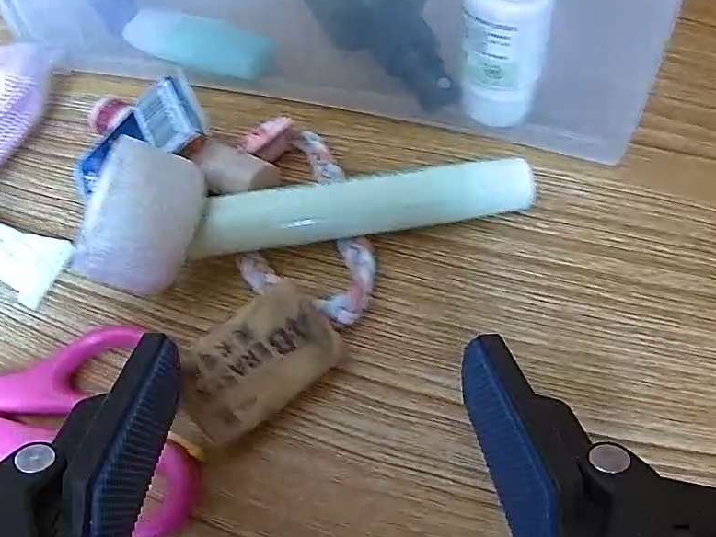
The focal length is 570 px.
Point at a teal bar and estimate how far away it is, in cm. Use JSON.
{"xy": [201, 43], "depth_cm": 19.8}
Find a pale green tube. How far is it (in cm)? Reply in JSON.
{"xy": [375, 199], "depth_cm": 15.1}
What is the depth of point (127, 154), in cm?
13.8
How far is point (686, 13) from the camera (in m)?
0.223
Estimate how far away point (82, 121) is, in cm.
21.8
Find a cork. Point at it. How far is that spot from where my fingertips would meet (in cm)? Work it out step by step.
Where the fingertips would meet: at (322, 363), depth ~ 12.9 cm
Cork: at (260, 365), depth ~ 12.6 cm
Forward = object depth - fingertip depth = 12.6 - 12.9 = -0.3 cm
Right of the fingertips ~ -1.4 cm
Down from the fingertips ~ 0.0 cm
Distance = sqrt(forward**2 + right**2 + down**2) = sqrt((-0.3)**2 + (-1.4)**2 + 0.0**2) = 1.4 cm
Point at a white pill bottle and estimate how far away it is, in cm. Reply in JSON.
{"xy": [504, 39], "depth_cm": 14.9}
